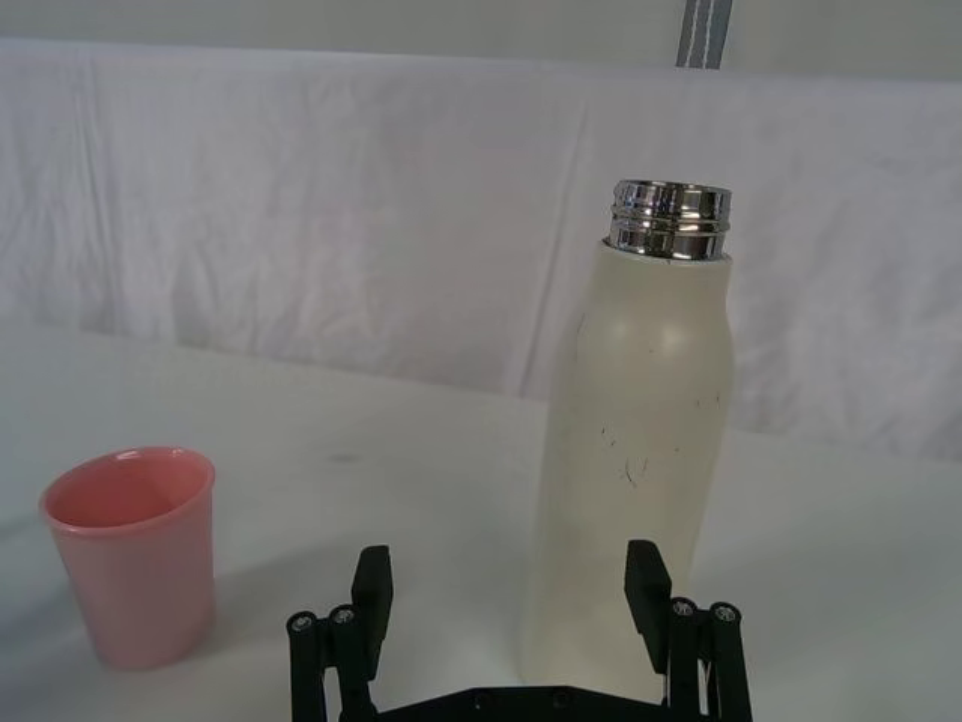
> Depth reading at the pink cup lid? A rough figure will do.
24cm.
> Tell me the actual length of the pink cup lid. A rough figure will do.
10cm.
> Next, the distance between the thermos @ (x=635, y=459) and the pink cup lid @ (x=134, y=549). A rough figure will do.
20cm.
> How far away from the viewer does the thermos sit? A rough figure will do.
20cm.
